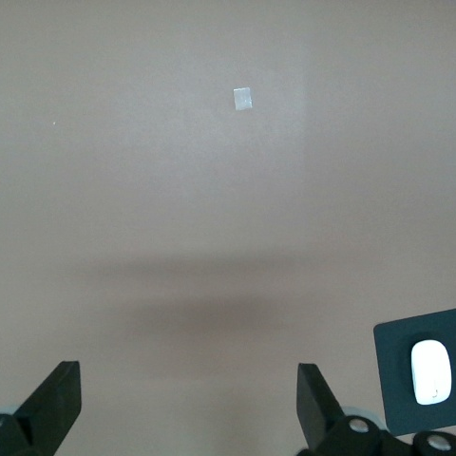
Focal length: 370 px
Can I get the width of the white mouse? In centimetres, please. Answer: 5.9
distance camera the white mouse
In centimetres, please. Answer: 57.7
